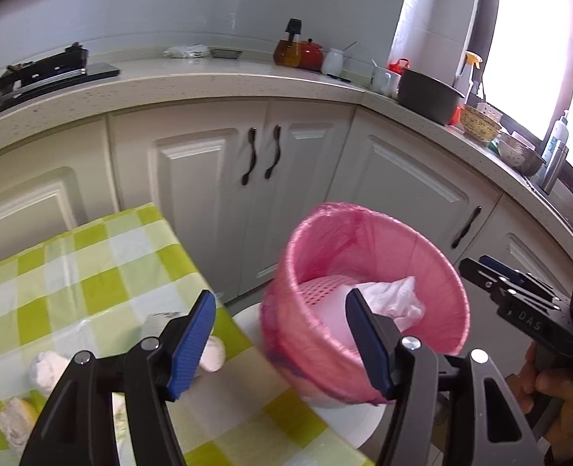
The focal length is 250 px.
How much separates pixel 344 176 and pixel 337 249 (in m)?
0.415

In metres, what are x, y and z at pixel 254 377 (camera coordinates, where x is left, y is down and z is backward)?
(0.030, 0.138, -0.210)

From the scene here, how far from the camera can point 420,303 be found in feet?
0.992

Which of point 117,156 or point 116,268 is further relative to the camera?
point 117,156

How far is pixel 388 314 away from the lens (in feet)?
0.889

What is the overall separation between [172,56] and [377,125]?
630 millimetres

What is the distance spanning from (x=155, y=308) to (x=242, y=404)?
13.5 cm

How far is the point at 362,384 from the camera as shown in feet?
0.623

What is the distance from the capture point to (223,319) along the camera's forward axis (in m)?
0.251

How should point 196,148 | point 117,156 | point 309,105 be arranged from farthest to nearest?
point 309,105 > point 196,148 > point 117,156

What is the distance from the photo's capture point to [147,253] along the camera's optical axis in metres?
0.288

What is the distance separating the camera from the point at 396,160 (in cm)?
58.5

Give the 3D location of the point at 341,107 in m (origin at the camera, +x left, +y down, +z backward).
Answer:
(-0.141, -0.318, -0.574)

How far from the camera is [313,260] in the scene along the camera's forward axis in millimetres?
362

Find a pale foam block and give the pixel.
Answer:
[328,323]

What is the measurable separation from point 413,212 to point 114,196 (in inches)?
26.15

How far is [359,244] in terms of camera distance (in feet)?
1.200

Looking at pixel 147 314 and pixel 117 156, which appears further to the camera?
pixel 117 156
